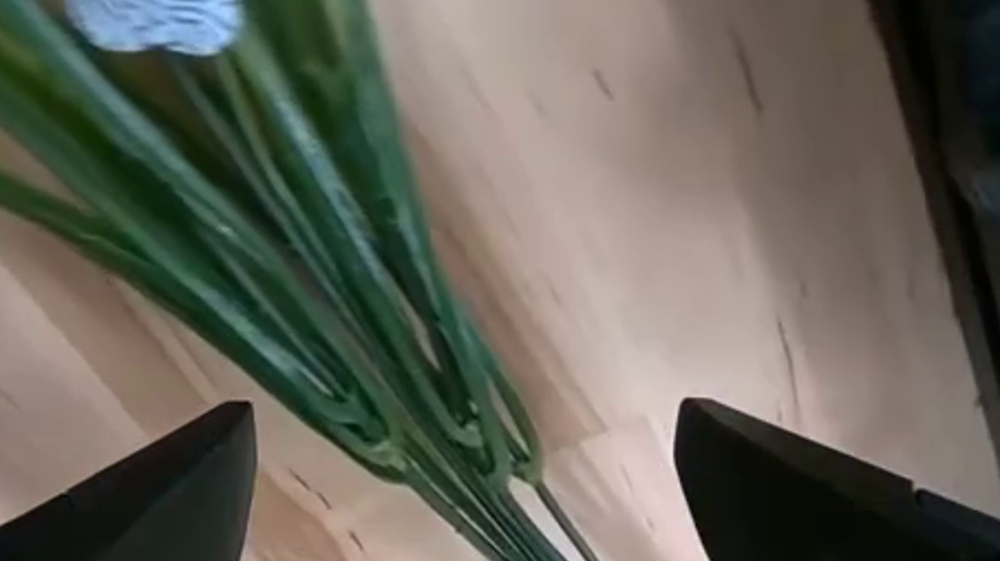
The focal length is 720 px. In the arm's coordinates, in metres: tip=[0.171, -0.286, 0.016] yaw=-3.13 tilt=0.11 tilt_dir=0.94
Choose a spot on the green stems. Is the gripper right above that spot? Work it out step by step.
Green stems: at (349, 330)
Going straight down, the gripper lands at: (472, 363)
Offset right in the image ≈ -0.022 m
Offset up in the image ≈ 0.006 m
Image right, in the arm's axes = (cos(yaw), sin(yaw)) = (cos(-3.13), sin(-3.13)) = (-1.000, -0.012)
Image up, in the arm's axes = (-sin(yaw), cos(yaw)) = (0.012, -1.000)
Move = offset right × image right + offset up × image up = -0.022 × (-1.000, -0.012) + 0.006 × (0.012, -1.000) = (0.022, -0.006) m
New position = tip + move = (0.171, -0.286) + (0.022, -0.006) = (0.193, -0.292) m
Distance to move = √(0.022² + (-0.006)²) = 0.023 m
Lined up (within 0.02 m)? 0.023 ≥ 0.02, so no
